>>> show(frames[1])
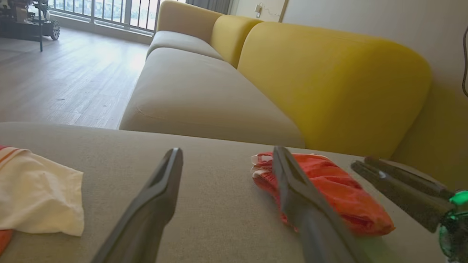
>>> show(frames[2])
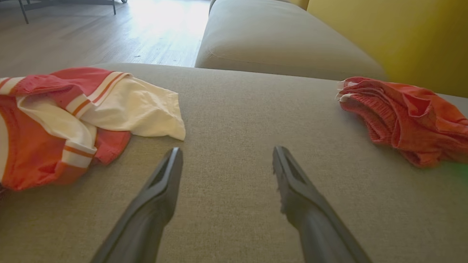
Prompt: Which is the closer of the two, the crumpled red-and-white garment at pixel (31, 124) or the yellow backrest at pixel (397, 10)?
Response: crumpled red-and-white garment

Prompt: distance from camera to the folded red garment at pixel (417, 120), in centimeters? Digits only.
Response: 24.7

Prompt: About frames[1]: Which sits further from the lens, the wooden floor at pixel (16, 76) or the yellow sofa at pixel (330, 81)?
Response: wooden floor

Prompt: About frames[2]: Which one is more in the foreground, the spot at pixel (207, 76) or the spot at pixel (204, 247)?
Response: spot at pixel (204, 247)

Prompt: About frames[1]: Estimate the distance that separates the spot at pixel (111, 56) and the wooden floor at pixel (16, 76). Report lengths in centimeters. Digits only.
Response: 113.3

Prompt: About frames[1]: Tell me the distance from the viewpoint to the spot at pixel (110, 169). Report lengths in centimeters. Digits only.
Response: 31.6

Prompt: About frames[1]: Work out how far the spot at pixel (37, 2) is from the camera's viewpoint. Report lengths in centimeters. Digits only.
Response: 219.3

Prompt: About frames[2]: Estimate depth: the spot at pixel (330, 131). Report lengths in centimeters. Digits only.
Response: 30.6

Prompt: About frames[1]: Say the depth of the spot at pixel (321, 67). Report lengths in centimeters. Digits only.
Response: 83.5

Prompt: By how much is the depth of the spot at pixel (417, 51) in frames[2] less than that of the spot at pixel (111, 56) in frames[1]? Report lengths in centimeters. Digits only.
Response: 175.2

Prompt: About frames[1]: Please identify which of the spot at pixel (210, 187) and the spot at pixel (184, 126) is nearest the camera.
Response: spot at pixel (210, 187)

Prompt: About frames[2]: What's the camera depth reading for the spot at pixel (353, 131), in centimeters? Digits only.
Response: 31.2

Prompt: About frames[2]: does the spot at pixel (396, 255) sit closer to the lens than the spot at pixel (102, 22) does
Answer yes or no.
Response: yes

